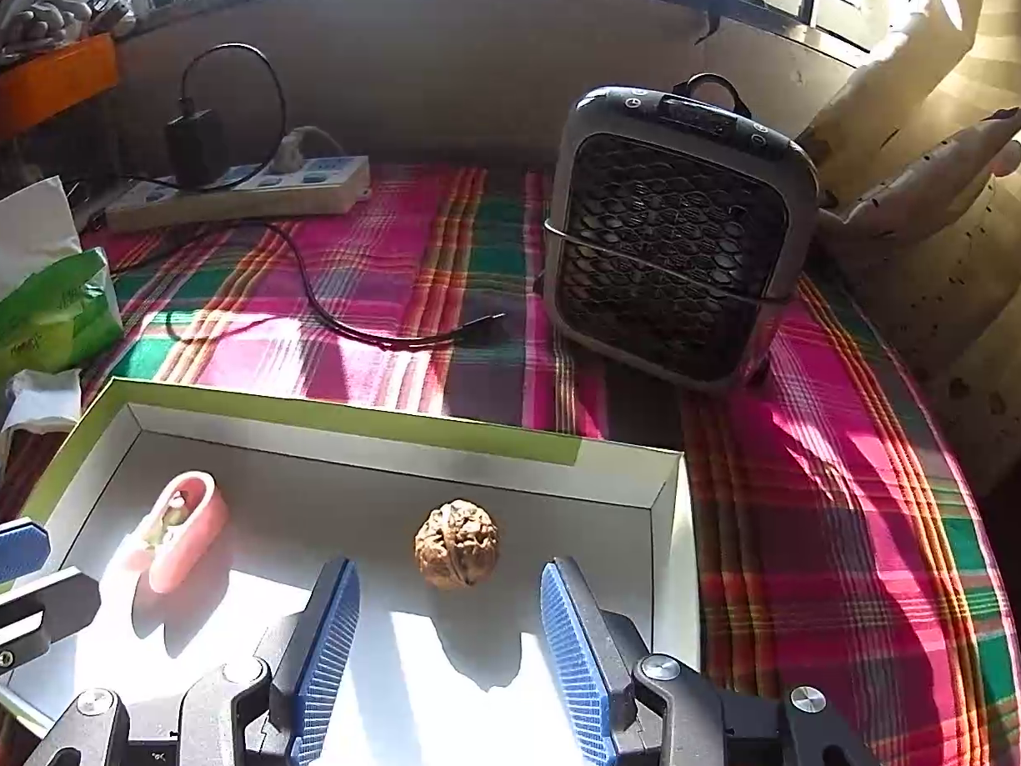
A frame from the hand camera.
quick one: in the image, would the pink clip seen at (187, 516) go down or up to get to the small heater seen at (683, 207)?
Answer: up
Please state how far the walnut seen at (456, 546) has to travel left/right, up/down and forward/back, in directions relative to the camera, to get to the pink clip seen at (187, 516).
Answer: 10.0 centimeters to the left, 0.5 centimeters up, 1.6 centimeters forward
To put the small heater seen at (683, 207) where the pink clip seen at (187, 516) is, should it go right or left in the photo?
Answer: left
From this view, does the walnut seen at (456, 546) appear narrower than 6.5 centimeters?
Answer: yes
